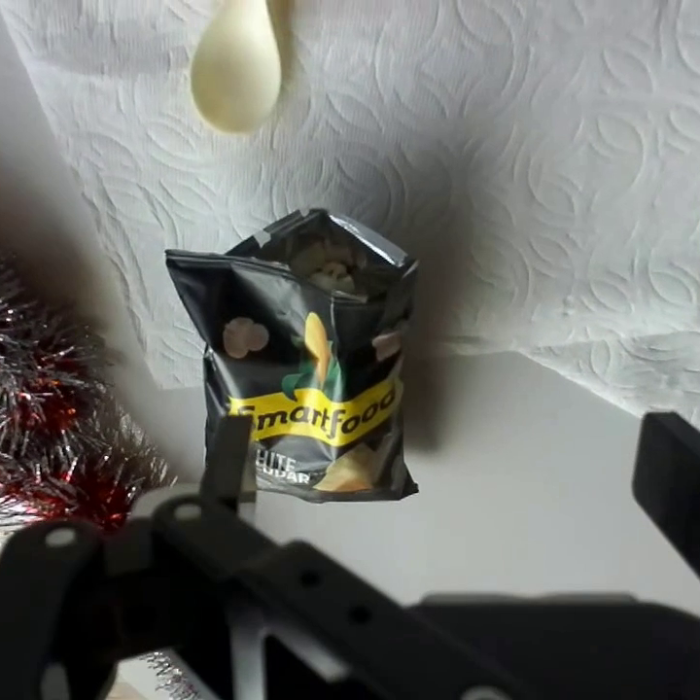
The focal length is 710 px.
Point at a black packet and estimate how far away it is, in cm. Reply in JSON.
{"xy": [298, 302], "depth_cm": 27.1}
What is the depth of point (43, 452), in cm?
37.0
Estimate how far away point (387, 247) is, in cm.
27.8
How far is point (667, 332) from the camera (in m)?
0.347
